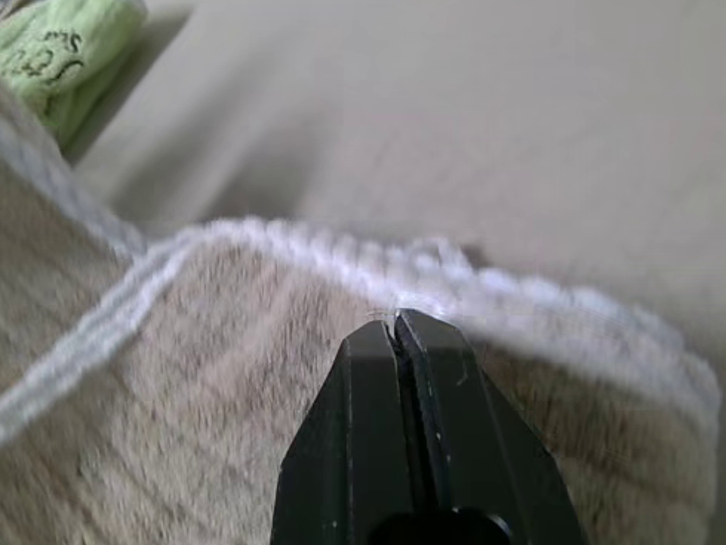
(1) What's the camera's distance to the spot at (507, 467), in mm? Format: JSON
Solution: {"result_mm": 62}
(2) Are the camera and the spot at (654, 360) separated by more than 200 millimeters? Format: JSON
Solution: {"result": false}
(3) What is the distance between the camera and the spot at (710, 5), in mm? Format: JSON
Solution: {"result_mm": 157}
